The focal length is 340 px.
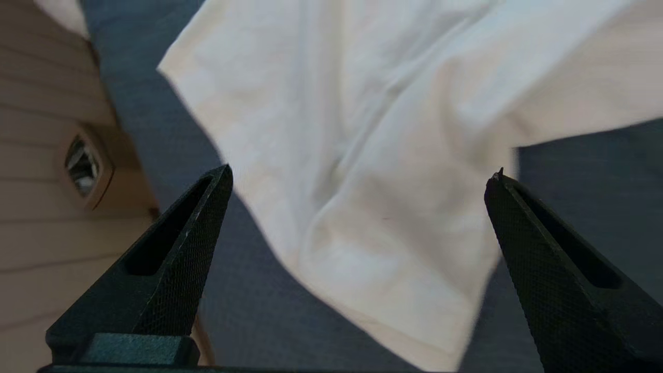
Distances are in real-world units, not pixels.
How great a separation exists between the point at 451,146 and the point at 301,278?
0.373 feet

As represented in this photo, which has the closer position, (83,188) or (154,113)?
(154,113)

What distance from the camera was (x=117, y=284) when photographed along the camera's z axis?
0.247 feet

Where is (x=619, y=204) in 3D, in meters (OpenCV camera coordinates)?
(0.150, 0.007, 0.175)

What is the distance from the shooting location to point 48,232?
2.571ft

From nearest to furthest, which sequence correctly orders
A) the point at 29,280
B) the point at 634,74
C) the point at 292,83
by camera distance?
the point at 634,74, the point at 292,83, the point at 29,280

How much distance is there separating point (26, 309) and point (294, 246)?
0.806m

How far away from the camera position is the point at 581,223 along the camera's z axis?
7.14 inches

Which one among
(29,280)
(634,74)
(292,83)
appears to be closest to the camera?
(634,74)

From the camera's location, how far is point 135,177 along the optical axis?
0.826m

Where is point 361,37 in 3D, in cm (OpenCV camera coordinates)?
(1.7, -9.0, 19.6)

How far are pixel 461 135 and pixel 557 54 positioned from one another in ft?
0.184

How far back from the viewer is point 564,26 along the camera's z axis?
0.508 feet

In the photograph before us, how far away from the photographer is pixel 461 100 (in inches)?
6.71

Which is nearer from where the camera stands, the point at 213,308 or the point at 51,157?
the point at 213,308

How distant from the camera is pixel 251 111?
23.0 centimetres

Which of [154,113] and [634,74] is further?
[154,113]

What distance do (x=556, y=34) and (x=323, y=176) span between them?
133 mm

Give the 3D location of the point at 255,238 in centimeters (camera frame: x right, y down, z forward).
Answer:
(-5.2, 3.1, 22.8)

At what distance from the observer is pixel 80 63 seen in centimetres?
106.4

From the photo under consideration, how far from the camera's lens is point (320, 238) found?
196mm

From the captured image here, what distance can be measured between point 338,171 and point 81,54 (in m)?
1.283

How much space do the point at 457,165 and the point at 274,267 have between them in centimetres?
13.0
